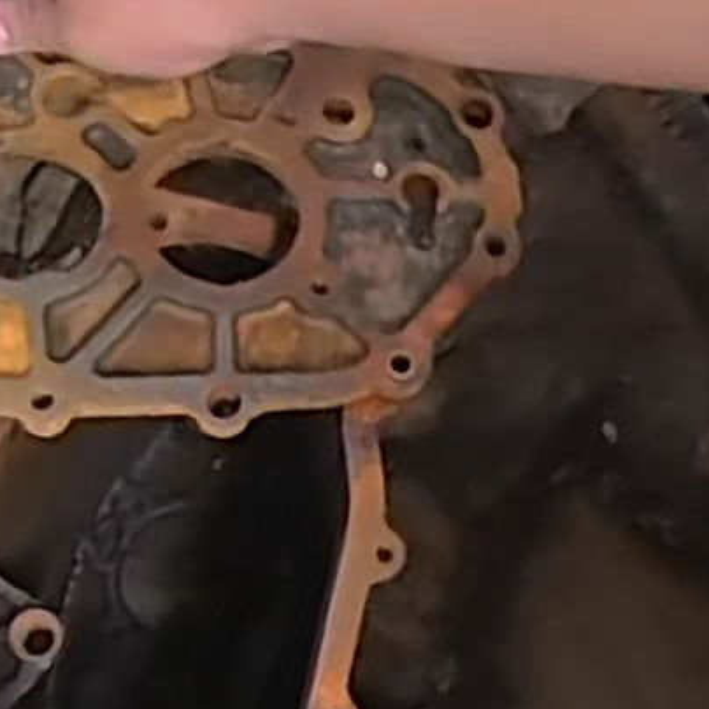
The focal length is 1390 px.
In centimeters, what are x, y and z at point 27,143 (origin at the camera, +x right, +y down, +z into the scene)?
(-13.2, -8.5, 57.0)

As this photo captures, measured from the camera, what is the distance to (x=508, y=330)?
81.7 cm

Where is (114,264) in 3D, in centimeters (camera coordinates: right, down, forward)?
(-9.5, -3.6, 55.8)

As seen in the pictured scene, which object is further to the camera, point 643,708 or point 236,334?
point 643,708

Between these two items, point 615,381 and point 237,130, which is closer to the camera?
point 237,130

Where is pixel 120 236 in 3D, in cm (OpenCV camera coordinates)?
(-9.4, -4.7, 56.2)

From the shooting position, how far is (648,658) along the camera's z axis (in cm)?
74.8

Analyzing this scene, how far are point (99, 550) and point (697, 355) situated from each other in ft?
1.185

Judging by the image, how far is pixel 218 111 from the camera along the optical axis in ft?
1.930

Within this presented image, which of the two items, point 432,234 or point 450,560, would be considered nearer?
point 432,234

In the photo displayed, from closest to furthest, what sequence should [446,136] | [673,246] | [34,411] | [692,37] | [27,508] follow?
[692,37], [34,411], [446,136], [27,508], [673,246]

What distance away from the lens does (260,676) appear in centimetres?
77.0

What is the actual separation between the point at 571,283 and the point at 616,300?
29 millimetres

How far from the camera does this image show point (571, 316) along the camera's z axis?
81.8cm

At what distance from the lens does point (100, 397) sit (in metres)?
0.541

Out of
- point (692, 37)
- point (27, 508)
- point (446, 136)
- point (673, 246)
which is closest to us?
point (692, 37)

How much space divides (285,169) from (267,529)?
10.32 inches

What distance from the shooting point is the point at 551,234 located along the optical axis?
82.9 centimetres

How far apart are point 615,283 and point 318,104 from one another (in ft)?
0.965

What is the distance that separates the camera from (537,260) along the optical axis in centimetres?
82.6

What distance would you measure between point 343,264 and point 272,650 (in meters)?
0.283

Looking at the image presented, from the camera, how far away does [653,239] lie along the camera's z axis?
820 mm

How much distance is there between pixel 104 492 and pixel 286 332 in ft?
0.772
